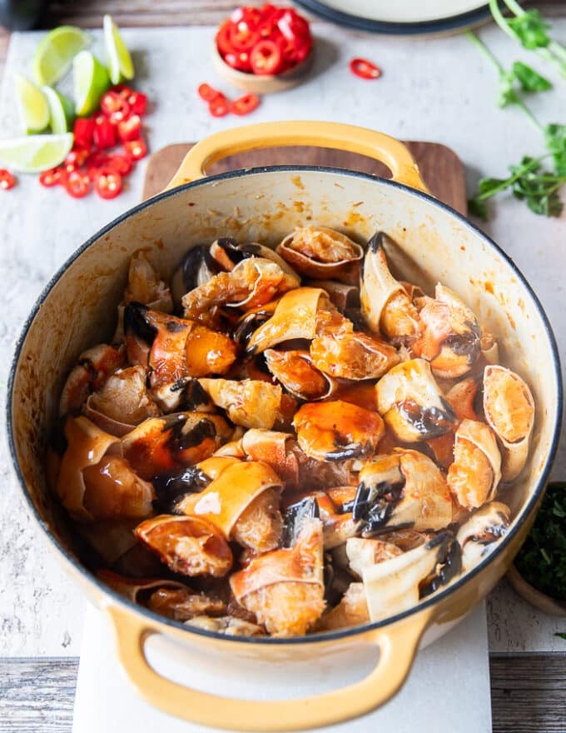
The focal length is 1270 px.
<question>Judging by depth only, is the crab meat at [285, 584] nearer to the viewer than the wooden cutting board at [425, 157]? Reply YES or NO.</question>
<answer>YES</answer>
<question>Judging by depth only, is the pot handle at [300, 136] nearer to the viewer than the small wooden bowl at [262, 78]? Reply YES or NO.</question>
<answer>YES</answer>
<question>Judging by depth only, is the spot at pixel [107, 123] nearer to the viewer than the cream colored pot interior? Reply YES or NO.</question>
<answer>NO</answer>
<question>Judging by depth only, is the spot at pixel [438, 108] nearer to the viewer than the spot at pixel [78, 513]? Reply YES or NO.</question>
<answer>NO</answer>
<question>Give the depth of the lime wedge at [116, 53] relative to the camera. In centimeters, please. No need to be exact.</question>
<answer>82 cm</answer>
<question>What's the depth of the spot at pixel [37, 211] in this frame? In centimeters, please. No need to be exact.</question>
<answer>79 cm</answer>
<question>Quick check: how far is the spot at pixel [438, 108] from the spot at pixel [37, 211]? In centimeters, please. No need to be exact.</question>
<answer>26 cm</answer>
